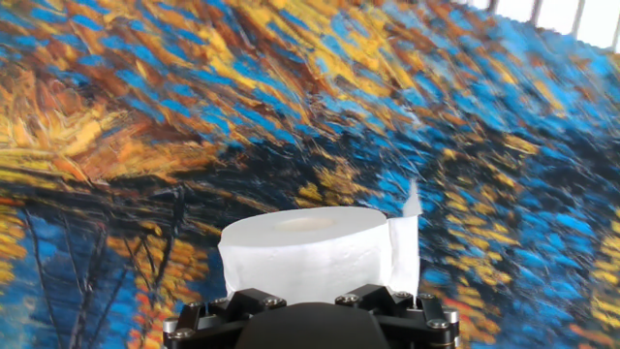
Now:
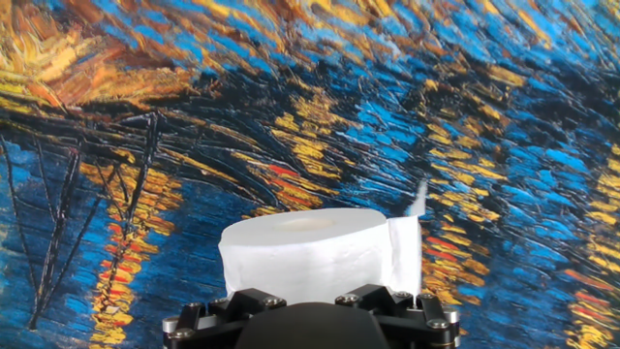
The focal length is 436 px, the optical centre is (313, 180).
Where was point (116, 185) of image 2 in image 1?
[143, 256]
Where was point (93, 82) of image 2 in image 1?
[120, 157]
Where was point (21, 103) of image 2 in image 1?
[47, 179]
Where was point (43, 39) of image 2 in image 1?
[68, 114]
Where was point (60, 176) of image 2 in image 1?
[87, 250]
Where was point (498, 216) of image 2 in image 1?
[510, 279]
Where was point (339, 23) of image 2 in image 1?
[362, 95]
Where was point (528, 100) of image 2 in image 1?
[540, 167]
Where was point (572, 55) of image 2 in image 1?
[582, 124]
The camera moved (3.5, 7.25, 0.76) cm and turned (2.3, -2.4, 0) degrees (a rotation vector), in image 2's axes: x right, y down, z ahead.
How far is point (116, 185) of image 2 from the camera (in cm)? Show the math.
Match in image 1: (143, 256)
Lens distortion: small
Corrected for the turn = (143, 256) rotated by (-2.3, 2.4, 0) degrees = (162, 273)
Shift in y = 273 - 185 = 88 px
Pixels from centre = 273 - 180 = 93 px
Depth = (focal length × move down - pixels from centre × move ahead) / shift = (436 × 7.25 - 93 × 0.76) / 88 = (3161 - 70.68) / 88 = 3090.32 / 88 = 35.1 cm
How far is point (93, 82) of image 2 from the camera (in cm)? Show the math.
Match in image 1: (120, 157)
Lens distortion: small
Corrected for the turn = (120, 157) rotated by (-2.3, 2.4, 0) degrees = (142, 175)
Shift in y = 175 - 82 = 93 px
Pixels from centre = 175 - 180 = -5 px
Depth = (focal length × move down - pixels from centre × move ahead) / shift = (436 × 7.25 - (-5) × 0.76) / 93 = (3161 - (-3.8)) / 93 = 3164.8 / 93 = 34.0 cm
